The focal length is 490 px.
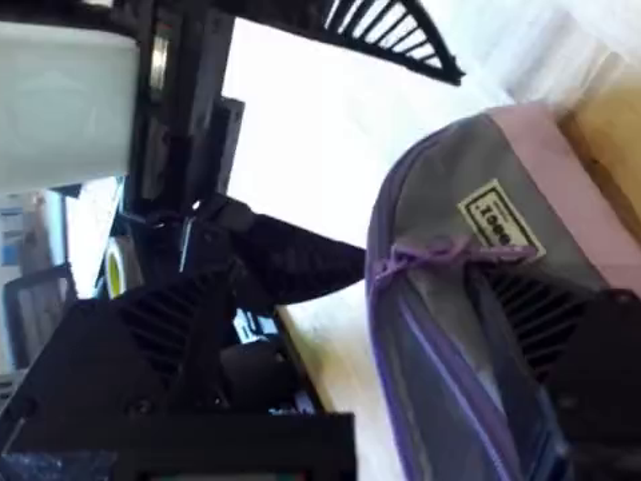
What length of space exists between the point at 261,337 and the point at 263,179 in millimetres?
151

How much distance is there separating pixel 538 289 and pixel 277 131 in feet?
1.106

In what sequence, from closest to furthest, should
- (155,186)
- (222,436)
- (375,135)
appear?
(222,436) < (155,186) < (375,135)

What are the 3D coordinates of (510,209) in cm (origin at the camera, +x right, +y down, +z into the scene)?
(7.9, -1.3, 19.9)

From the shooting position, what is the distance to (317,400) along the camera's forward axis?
426mm

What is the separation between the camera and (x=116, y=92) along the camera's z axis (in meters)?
0.193

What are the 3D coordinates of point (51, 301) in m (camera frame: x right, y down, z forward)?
(-0.931, 0.211, 1.756)

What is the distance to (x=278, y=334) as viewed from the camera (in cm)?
45.6

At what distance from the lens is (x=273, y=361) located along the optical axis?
1.442 feet

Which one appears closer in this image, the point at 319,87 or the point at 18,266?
the point at 319,87

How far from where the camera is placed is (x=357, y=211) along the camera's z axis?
36.4cm

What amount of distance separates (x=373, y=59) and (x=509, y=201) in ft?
0.593

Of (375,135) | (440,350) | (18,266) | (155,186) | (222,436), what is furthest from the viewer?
(18,266)

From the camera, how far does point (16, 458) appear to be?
0.343 feet

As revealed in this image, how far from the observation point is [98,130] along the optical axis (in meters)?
0.195

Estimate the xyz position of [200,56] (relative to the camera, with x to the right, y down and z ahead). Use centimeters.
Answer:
(-4.6, -7.2, 19.2)

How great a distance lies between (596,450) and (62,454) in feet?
0.354

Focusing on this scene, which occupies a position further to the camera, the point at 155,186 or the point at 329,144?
the point at 329,144

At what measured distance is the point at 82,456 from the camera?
0.337ft

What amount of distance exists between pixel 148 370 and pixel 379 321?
98 millimetres

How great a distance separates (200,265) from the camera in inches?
9.71

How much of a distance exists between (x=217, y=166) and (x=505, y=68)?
0.528ft
